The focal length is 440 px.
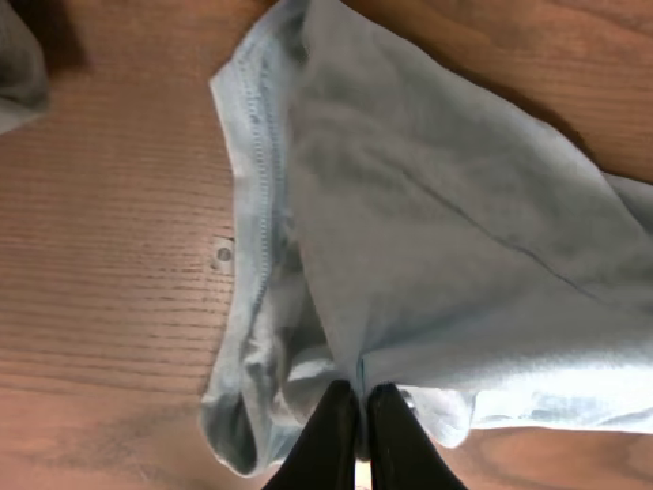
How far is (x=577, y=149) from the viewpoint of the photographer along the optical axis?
0.197 metres

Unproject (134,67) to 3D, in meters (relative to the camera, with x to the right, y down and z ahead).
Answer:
(-0.078, -0.072, 0.186)

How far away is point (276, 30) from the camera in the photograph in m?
0.181

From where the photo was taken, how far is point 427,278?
0.197 meters

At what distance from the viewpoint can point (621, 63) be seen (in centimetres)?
19.2

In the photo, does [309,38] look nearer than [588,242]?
Yes

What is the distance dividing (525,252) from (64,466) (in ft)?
0.865

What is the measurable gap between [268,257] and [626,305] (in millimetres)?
185

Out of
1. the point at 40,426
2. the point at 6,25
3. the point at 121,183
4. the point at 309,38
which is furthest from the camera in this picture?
the point at 40,426

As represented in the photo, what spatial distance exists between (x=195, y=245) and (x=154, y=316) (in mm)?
42

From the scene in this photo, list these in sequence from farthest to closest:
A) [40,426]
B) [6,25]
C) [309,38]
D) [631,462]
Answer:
[631,462]
[40,426]
[309,38]
[6,25]

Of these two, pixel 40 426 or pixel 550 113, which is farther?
pixel 40 426

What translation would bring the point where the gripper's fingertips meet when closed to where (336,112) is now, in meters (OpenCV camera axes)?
(-0.002, -0.089, 0.091)

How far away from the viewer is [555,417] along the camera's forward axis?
9.25 inches

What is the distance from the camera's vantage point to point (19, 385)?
228 millimetres

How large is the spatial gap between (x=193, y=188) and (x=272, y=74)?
6.1 cm

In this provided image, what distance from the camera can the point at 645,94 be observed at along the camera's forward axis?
196 millimetres

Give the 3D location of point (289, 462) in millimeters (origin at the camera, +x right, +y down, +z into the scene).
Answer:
(-5, 30, 61)

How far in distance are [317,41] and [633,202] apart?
0.565 feet

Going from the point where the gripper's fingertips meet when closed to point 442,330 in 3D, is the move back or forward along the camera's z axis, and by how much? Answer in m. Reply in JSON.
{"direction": "forward", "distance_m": 0.102}

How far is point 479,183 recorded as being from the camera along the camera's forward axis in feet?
0.653

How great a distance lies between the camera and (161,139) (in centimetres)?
19.5

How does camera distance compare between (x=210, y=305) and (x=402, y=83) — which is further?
(x=210, y=305)

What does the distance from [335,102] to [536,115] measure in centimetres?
9.4

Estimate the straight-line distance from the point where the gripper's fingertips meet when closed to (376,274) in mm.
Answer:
99

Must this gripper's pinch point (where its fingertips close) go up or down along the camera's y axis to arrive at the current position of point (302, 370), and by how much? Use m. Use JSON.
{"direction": "down", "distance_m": 0.026}

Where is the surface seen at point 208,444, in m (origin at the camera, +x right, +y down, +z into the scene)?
(-0.063, 0.108, 0.243)
